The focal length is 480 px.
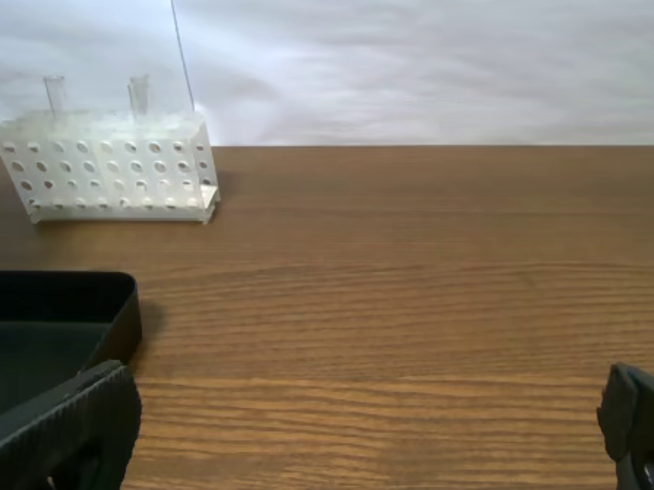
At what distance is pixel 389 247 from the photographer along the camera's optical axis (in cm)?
43.0

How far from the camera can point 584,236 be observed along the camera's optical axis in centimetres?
43.1

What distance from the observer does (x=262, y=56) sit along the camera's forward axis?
1.858ft

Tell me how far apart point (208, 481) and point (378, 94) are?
1.526 feet

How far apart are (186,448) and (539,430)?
204mm

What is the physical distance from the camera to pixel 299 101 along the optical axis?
59.4 cm

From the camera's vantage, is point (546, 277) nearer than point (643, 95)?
Yes

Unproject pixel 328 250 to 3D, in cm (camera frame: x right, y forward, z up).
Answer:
(0.2, 43.0, -0.5)

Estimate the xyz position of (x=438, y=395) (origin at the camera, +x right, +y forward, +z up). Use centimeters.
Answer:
(7.0, 29.5, -9.5)

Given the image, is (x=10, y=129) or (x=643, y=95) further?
(x=643, y=95)

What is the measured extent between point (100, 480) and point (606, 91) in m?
0.65

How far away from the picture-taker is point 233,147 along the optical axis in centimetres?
62.8

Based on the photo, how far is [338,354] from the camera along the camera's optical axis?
32.8 cm

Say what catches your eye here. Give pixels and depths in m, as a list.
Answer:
- rack (107, 168): 0.456 m

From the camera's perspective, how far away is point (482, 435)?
27.0cm

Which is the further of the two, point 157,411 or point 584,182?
point 584,182

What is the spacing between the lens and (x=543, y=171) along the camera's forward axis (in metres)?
0.54

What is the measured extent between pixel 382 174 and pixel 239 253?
0.20 m
